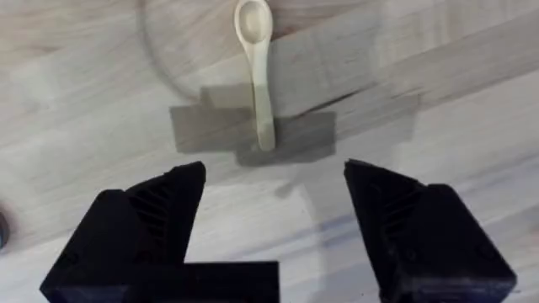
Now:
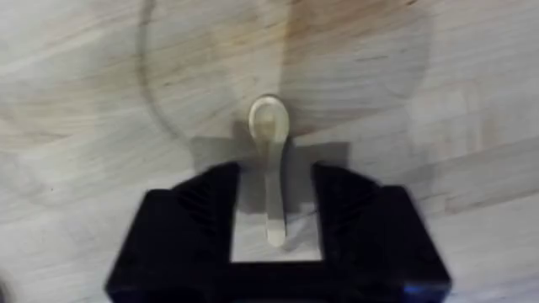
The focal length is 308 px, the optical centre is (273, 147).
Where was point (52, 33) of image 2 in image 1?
out of view
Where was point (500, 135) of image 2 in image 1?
[464, 27]
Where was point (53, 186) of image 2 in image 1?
[49, 104]
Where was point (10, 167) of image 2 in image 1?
[3, 85]
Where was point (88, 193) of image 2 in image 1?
[83, 109]
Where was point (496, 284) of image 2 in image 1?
[467, 177]
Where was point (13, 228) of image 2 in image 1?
[12, 152]
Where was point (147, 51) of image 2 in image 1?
out of view
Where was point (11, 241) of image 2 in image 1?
[11, 166]
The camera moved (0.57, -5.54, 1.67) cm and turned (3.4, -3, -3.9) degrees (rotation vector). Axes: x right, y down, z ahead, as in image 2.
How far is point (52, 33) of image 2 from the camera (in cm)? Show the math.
Match in image 1: out of view, so can't triangulate
Depth ≈ 17.4 cm
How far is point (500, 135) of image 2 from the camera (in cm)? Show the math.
Match in image 1: (464, 27)
Lens distortion: small
Corrected for the turn = (464, 27) rotated by (-3.4, 3, 3.9) degrees = (490, 58)
Parallax in y = 58 − 135 = -77 px
Pixels from centre = 58 − 147 = -89 px
Depth = (focal length × move down − pixels from centre × move ahead) ÷ parallax = (308 × (-5.54) − (-89) × 1.67) ÷ (-77) = (-1706.32 − (-148.63)) ÷ (-77) = -1557.69 ÷ (-77) = 20.2 cm
